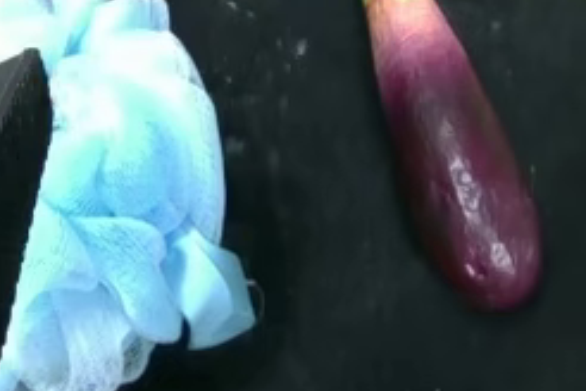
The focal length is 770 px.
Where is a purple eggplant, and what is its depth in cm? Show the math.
Position in the image: (458, 168)
Opposite edges: (396, 142), (489, 103)
Apparent size = √((489 - 396)² + (142 - 103)²) = 101 px
Physical size ≈ 3.8 cm
Depth = focal length × physical size / apparent size = 770 × 3.8 / 101 = 29.0 cm
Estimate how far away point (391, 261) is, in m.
0.300
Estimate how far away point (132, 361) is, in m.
0.211
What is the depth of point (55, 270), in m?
0.192
